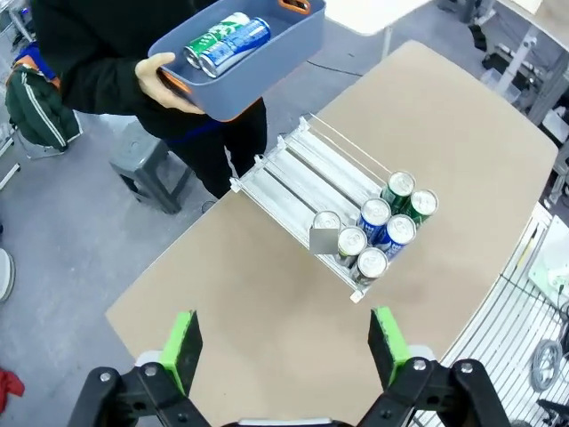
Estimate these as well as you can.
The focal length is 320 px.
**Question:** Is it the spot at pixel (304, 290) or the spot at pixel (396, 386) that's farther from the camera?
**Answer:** the spot at pixel (304, 290)

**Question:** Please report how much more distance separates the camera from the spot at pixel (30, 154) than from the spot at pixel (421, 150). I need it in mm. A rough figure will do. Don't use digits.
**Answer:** one thousand two hundred sixty millimetres

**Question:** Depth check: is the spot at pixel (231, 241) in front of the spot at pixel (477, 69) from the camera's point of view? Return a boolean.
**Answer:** true

